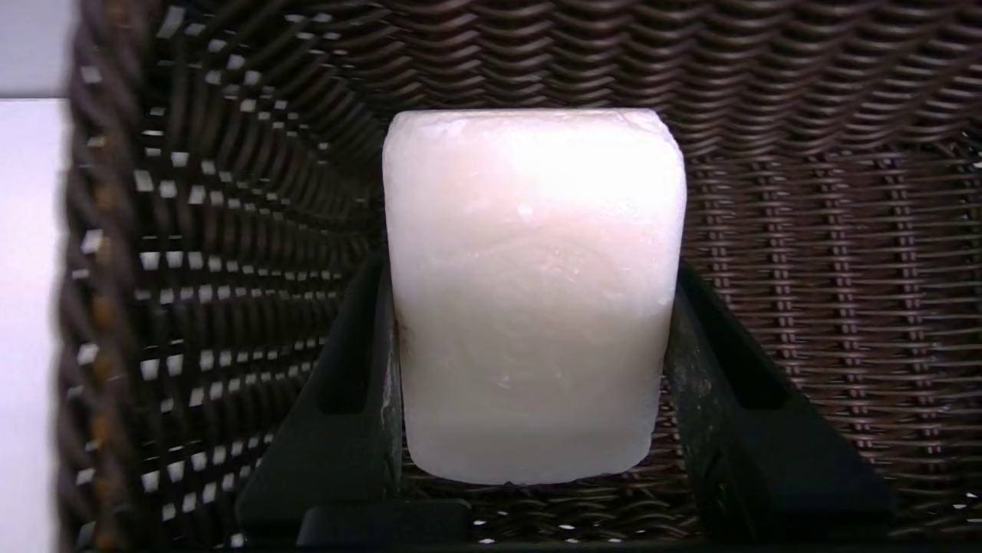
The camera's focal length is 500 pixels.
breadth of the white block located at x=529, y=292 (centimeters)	6.1
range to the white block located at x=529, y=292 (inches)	4.1
